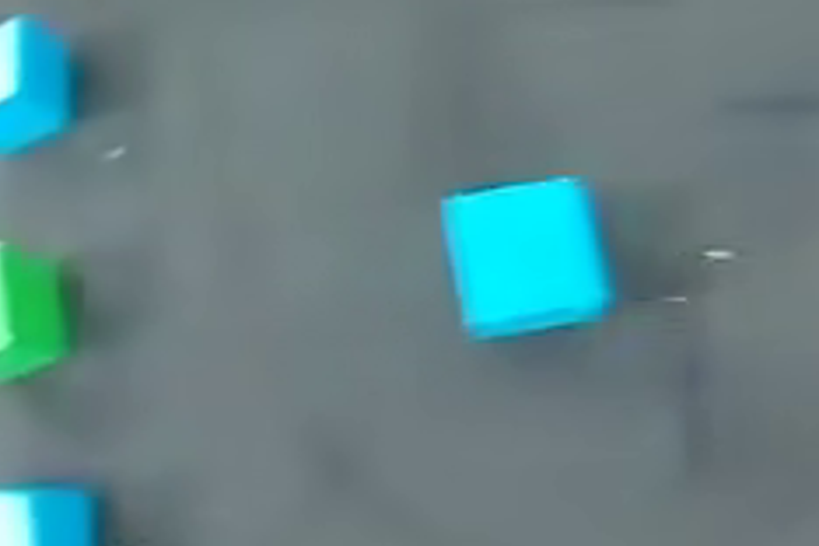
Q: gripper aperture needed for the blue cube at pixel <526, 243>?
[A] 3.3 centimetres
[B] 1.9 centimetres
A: [A]
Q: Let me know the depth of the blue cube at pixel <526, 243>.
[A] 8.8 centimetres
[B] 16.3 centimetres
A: [B]
